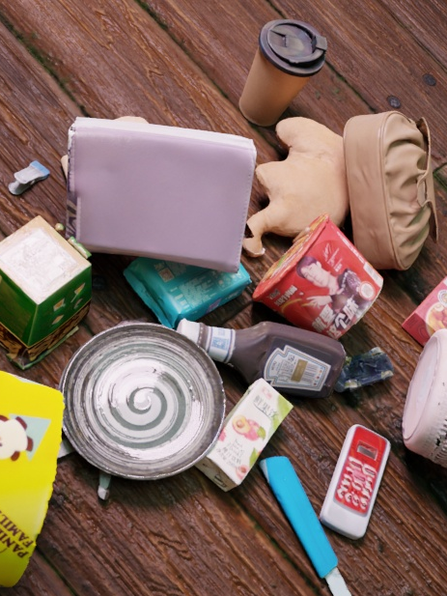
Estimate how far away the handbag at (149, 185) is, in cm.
97.2
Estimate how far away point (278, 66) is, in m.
1.149
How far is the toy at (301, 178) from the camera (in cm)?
116.5
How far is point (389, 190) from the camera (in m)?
1.108
